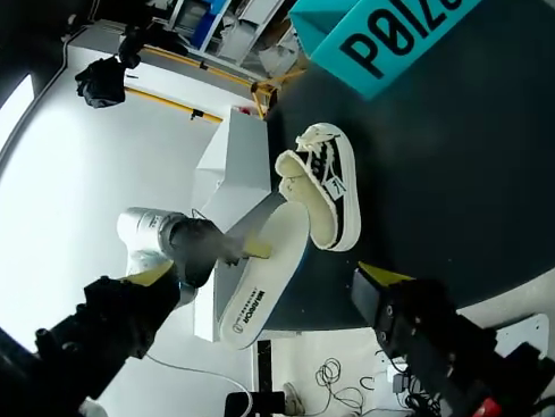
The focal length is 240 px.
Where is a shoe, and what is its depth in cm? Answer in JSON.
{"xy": [317, 172], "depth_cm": 37.5}
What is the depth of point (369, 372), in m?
0.85
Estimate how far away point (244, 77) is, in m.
2.47
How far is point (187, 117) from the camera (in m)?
2.20
